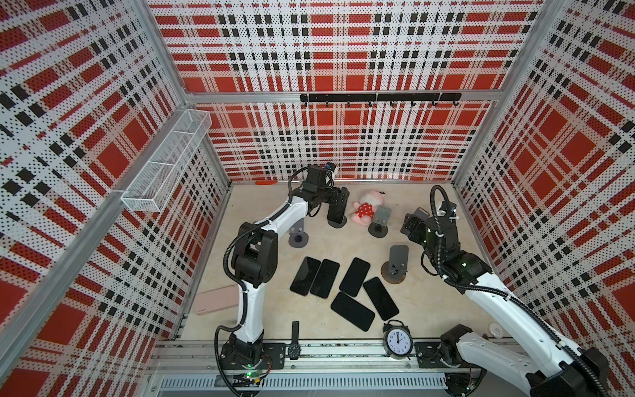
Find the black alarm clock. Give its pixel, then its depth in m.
(398, 338), 0.755 m
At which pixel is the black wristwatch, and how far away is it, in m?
(294, 349), 0.757 m
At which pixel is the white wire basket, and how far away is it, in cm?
(152, 185), 70.7 cm
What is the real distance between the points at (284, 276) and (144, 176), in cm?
54.8
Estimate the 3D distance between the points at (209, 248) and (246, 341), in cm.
51.6
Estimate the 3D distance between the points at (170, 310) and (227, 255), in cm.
54.5
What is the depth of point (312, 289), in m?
0.880
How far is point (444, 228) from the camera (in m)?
0.550
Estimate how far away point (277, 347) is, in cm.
75.9
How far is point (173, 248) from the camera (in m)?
0.864
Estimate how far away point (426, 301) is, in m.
0.870
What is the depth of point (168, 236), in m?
0.840
